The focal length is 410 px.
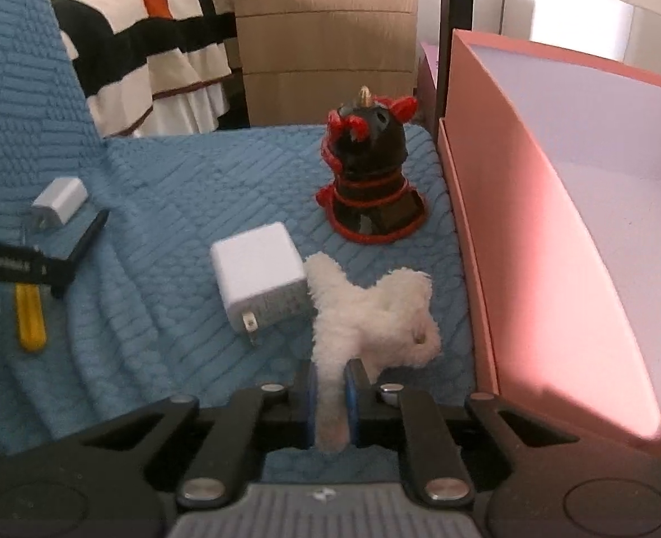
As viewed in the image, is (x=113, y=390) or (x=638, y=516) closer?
(x=638, y=516)

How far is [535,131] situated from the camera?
35.0 cm

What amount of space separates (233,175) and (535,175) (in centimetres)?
27.1

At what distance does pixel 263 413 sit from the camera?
89 mm

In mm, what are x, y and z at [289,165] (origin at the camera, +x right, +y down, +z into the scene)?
(-36, -91, 359)

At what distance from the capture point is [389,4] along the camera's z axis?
765 mm

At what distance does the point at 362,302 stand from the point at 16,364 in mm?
234

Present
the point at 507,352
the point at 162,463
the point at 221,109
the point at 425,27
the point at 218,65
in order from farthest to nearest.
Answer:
the point at 425,27
the point at 221,109
the point at 218,65
the point at 507,352
the point at 162,463

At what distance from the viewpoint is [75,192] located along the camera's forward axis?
0.331 meters

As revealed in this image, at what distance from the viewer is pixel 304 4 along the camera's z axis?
2.544ft

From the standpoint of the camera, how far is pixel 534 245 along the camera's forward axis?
5.68 inches

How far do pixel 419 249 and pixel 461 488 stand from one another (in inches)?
9.08

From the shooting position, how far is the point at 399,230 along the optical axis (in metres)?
0.283

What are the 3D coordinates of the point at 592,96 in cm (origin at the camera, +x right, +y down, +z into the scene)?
(24.8, -16.3, 31.1)

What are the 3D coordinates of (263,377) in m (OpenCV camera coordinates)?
(-0.036, 0.058, 0.214)

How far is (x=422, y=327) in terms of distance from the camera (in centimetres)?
16.9

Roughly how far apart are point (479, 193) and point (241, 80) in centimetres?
94.2

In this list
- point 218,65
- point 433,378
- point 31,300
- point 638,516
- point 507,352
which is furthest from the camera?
point 218,65

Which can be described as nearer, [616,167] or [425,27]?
[616,167]

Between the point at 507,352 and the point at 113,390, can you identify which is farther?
the point at 113,390

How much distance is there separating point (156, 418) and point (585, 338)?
111 millimetres

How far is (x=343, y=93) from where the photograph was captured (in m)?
0.936

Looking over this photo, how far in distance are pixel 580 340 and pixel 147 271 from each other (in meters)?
0.269
